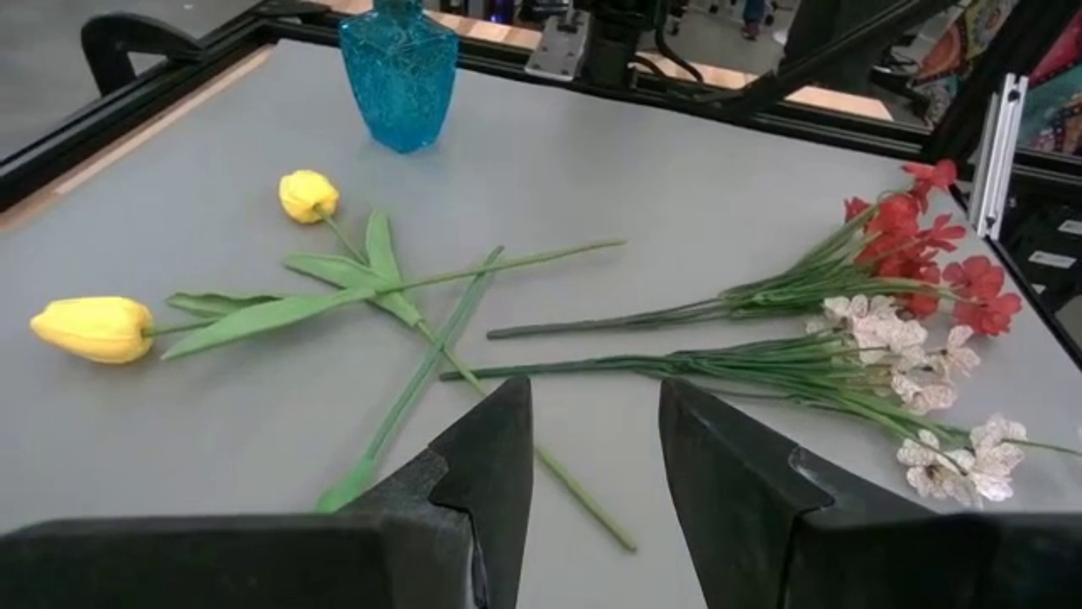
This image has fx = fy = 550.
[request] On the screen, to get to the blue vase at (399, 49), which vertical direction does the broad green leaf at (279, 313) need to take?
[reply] Up.
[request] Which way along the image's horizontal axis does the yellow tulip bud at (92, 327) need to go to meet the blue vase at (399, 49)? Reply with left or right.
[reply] Right.
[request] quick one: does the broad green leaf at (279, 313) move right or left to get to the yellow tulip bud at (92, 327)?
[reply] Left.
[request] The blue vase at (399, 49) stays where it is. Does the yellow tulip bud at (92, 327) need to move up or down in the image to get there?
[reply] Up.
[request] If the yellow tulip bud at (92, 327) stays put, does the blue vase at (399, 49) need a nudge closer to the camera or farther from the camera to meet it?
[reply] Closer.
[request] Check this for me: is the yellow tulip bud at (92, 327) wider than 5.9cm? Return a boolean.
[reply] False
